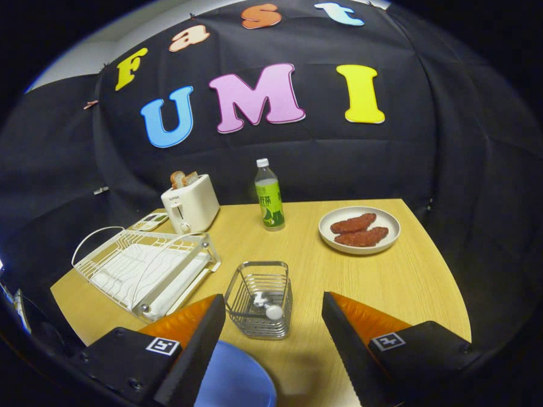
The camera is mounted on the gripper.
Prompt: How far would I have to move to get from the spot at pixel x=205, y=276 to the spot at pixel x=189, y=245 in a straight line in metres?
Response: 0.155 meters.

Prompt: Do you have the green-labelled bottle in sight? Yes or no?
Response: Yes.

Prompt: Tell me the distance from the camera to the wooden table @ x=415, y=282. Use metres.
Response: 0.262 meters.

